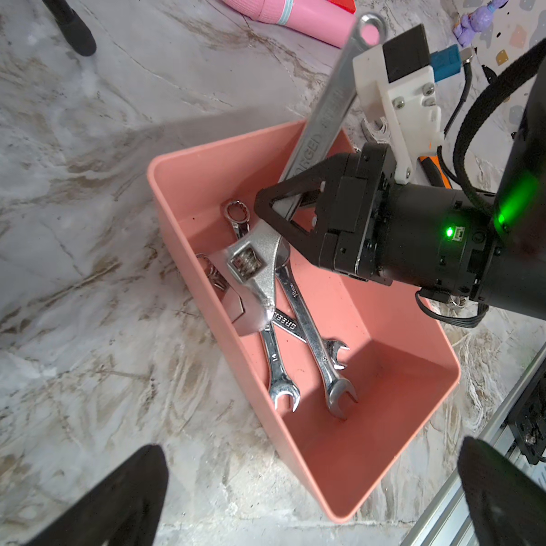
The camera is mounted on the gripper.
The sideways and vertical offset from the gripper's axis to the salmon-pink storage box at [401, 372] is 8.6 centimeters right and 12.0 centimeters down.
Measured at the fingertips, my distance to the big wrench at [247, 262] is 16.1 centimeters.
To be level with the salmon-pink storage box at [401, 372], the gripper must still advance 16.7 centimeters.
